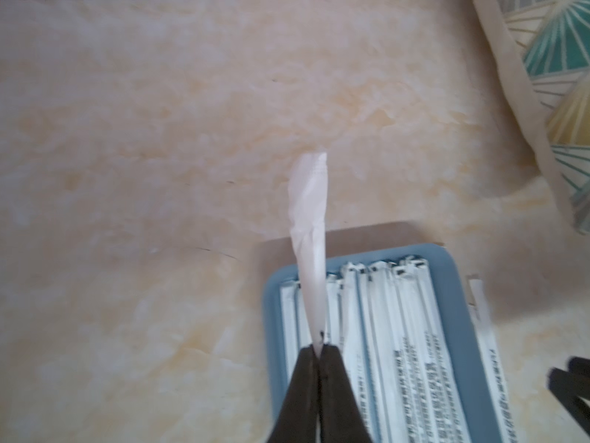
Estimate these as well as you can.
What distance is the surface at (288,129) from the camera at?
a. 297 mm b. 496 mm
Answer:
a.
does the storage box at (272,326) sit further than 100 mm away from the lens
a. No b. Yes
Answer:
b.
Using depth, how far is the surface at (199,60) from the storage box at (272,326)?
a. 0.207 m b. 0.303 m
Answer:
b.
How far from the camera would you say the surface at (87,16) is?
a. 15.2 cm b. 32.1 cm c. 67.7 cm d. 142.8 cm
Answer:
b.
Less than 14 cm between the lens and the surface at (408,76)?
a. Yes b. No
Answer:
b.
